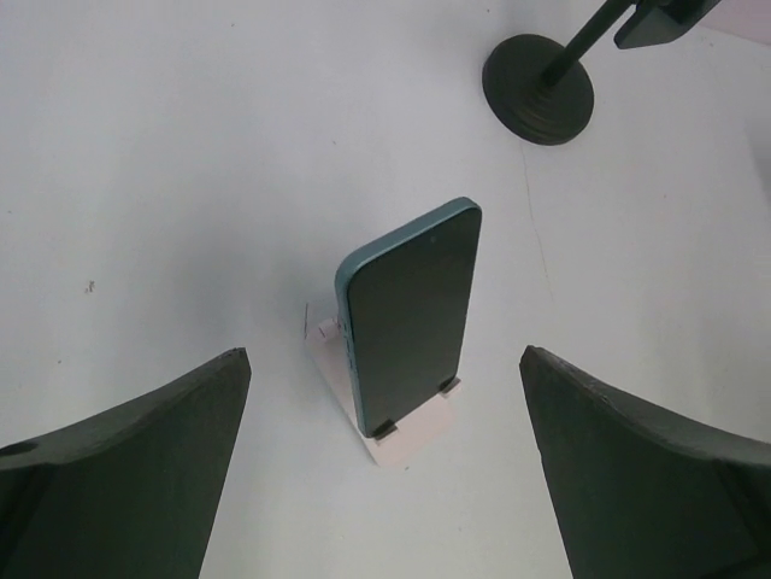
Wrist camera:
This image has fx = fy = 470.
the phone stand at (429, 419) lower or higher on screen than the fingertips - Lower.
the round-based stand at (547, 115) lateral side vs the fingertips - Right.
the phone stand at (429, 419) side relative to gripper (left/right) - Right.
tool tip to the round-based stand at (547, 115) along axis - 314 millimeters.
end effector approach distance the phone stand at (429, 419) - 64 millimeters.
